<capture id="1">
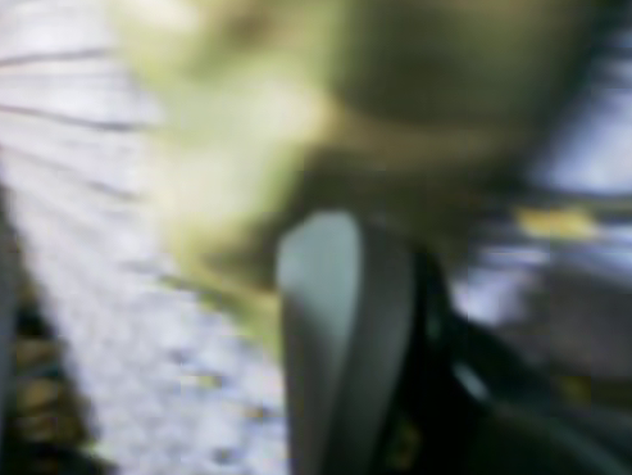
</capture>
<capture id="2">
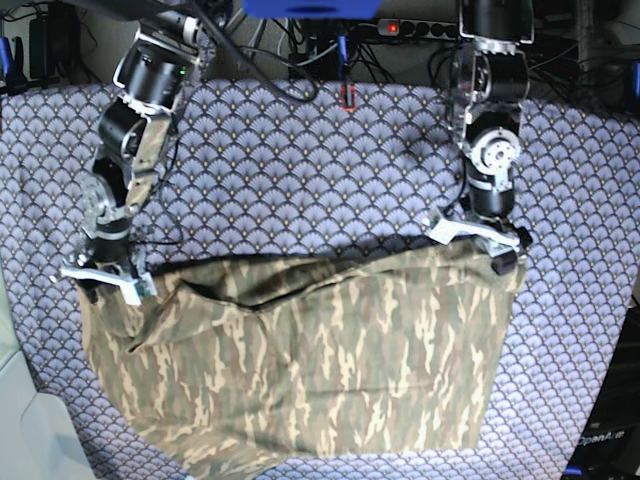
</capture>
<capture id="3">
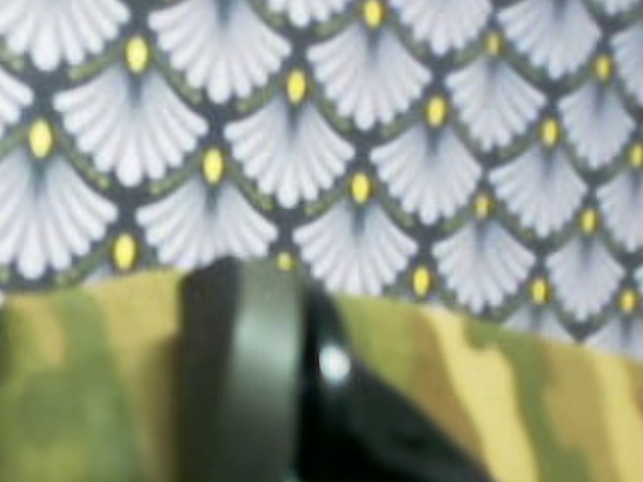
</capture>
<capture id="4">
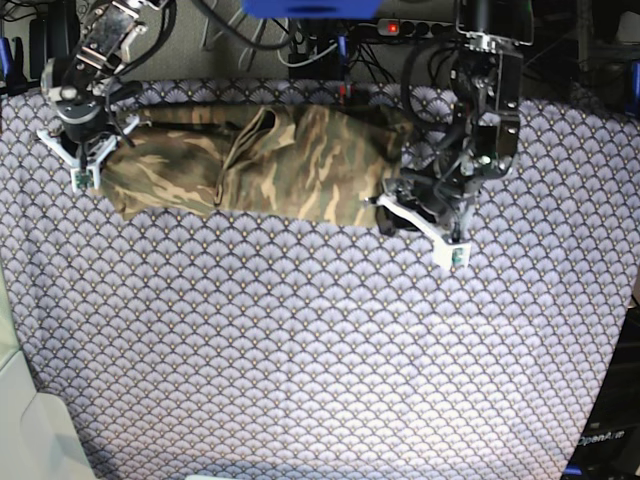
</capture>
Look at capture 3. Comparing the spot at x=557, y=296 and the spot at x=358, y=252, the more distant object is the spot at x=557, y=296.
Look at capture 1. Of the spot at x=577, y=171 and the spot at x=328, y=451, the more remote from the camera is the spot at x=577, y=171.
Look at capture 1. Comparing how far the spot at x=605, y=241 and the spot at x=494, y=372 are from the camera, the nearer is the spot at x=494, y=372.
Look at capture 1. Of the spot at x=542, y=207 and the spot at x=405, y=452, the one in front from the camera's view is the spot at x=405, y=452.
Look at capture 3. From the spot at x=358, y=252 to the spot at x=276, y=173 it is 3 centimetres.
